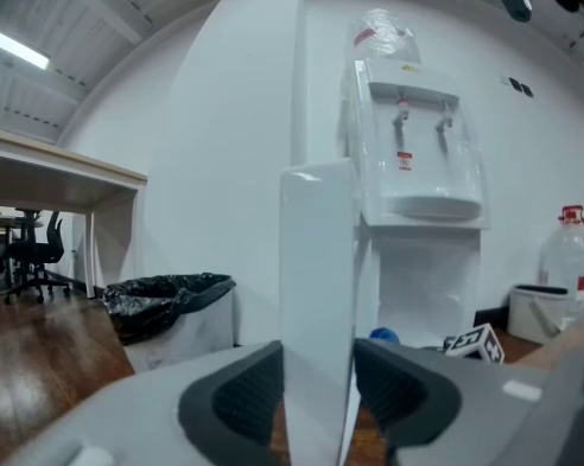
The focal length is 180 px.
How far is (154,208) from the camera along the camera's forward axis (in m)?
0.516

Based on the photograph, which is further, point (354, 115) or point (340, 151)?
point (340, 151)

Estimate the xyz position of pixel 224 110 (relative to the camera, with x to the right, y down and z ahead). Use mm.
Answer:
(-203, -366, 480)

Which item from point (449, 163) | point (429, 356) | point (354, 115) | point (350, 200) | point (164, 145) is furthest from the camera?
point (164, 145)

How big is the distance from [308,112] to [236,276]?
67.7 centimetres

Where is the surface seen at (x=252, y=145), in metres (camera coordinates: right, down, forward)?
(-0.104, -0.226, 0.444)

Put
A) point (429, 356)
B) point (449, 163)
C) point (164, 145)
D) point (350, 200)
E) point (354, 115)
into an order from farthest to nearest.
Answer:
point (164, 145)
point (354, 115)
point (449, 163)
point (350, 200)
point (429, 356)

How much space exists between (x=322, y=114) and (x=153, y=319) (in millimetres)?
810

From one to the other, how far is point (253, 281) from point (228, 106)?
510 millimetres

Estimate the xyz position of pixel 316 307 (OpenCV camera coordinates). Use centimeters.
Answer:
(1.2, 3.7, 8.3)

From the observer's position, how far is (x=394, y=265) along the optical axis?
41.3 centimetres

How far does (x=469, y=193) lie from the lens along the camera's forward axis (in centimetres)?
29.2

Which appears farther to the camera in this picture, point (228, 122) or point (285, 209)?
point (228, 122)

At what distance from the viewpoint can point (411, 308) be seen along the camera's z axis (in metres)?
0.391

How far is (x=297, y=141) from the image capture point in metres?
0.463

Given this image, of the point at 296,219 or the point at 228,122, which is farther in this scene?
the point at 228,122

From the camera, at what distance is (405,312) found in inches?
15.76

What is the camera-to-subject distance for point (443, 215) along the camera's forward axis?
0.931 feet

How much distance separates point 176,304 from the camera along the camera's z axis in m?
0.223

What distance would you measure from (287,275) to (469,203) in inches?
15.69

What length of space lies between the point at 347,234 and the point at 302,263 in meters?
0.027

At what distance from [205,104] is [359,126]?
48.2 cm

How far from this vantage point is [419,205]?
0.937ft
